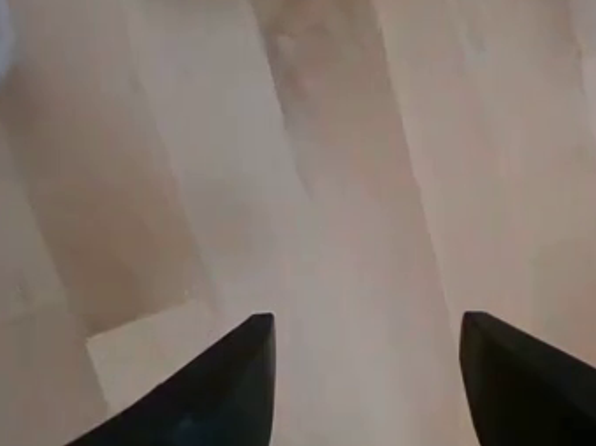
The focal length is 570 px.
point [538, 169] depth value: 25.7 cm
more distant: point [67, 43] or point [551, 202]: Point [551, 202]
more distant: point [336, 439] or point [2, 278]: Point [336, 439]
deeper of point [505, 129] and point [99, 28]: Point [505, 129]
